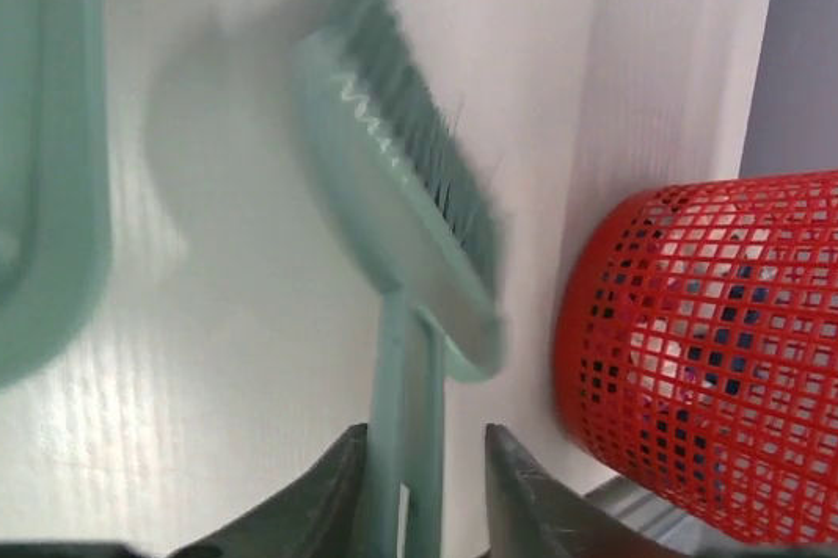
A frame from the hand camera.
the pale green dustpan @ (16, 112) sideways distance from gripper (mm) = 99 left
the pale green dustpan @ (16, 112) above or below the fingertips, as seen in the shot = above
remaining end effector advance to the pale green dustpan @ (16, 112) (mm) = 61
